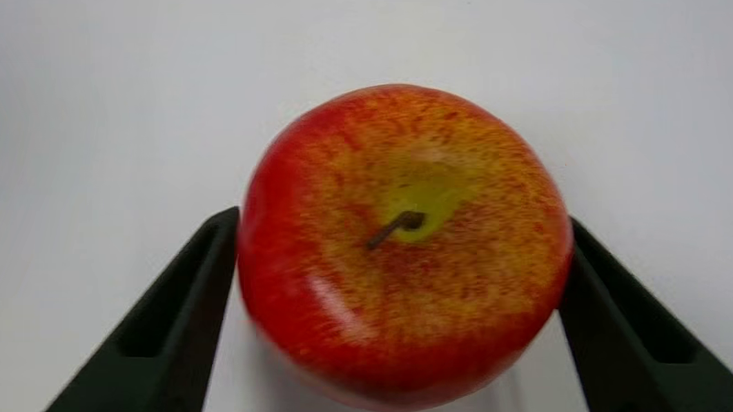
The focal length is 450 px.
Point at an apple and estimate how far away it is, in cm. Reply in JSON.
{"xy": [404, 239], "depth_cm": 9.0}
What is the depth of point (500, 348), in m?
0.087
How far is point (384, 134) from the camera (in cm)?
9.6
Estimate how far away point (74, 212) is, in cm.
16.8
